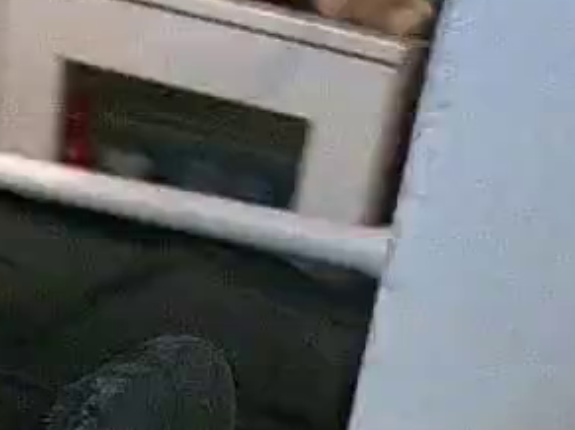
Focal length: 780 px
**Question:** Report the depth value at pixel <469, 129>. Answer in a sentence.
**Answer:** The estimated depth of pixel <469, 129> from the camera is 86 mm.

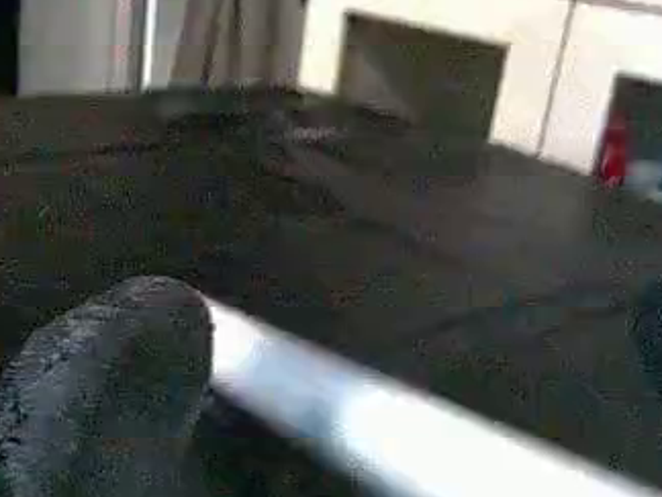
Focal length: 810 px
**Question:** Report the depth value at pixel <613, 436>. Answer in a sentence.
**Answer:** The estimated depth of pixel <613, 436> from the camera is 336 mm.

